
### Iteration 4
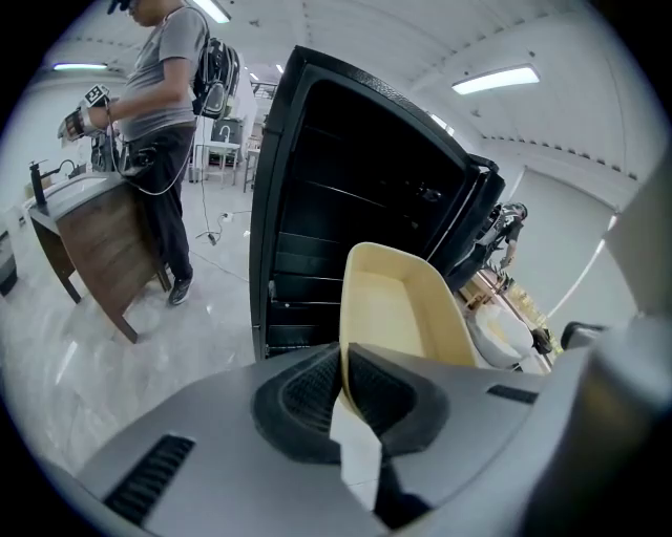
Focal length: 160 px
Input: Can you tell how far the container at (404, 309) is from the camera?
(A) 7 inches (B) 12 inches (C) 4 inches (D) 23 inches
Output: A
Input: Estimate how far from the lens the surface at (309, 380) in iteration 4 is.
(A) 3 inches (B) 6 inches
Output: A

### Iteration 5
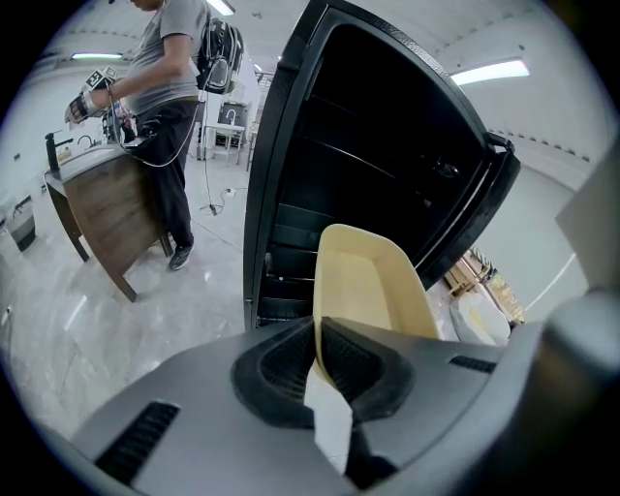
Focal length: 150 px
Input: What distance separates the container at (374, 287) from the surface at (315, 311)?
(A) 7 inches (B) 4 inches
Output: B
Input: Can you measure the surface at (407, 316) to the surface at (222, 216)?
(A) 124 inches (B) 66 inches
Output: B
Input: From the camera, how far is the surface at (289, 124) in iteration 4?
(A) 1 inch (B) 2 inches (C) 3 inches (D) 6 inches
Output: D
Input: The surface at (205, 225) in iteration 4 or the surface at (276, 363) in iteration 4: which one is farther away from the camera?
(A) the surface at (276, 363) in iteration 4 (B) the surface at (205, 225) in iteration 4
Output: B
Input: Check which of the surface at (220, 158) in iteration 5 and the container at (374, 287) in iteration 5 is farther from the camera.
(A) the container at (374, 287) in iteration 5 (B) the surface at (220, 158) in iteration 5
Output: B
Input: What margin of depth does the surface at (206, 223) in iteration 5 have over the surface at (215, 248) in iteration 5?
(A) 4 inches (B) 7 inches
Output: B
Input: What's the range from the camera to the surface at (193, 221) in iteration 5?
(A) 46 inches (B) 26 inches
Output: A
